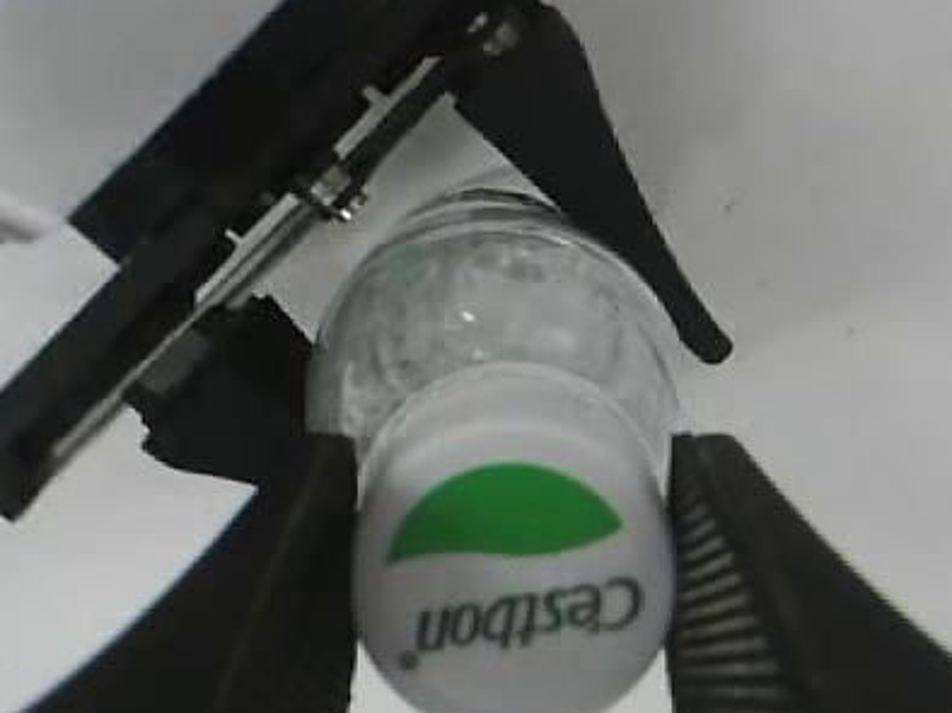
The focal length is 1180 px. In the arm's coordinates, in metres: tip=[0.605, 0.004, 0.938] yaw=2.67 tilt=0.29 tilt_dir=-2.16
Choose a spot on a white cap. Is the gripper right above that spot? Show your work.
White cap: at (511, 576)
Going straight down, the gripper lands at: (516, 525)
Error right in the picture ≈ -0.001 m
Error up in the picture ≈ 0.000 m
Picture right, in the arm's axes = (cos(yaw), sin(yaw)) = (cos(2.67), sin(2.67)) = (-0.891, 0.454)
Picture up, in the arm's axes = (-sin(yaw), cos(yaw)) = (-0.454, -0.891)
Move = error right * picture right + error up * picture up = -0.001 * (-0.891, 0.454) + 0.000 * (-0.454, -0.891) = (0.001, 0.000) m
New position = tip + move = (0.605, 0.004) + (0.001, 0.000) = (0.606, 0.004) m
Distance to move = sqrt(0.001^2 + 0.000^2) = 0.001 m
Lined up (within 0.02 m)? 0.001 < 0.02, so yes
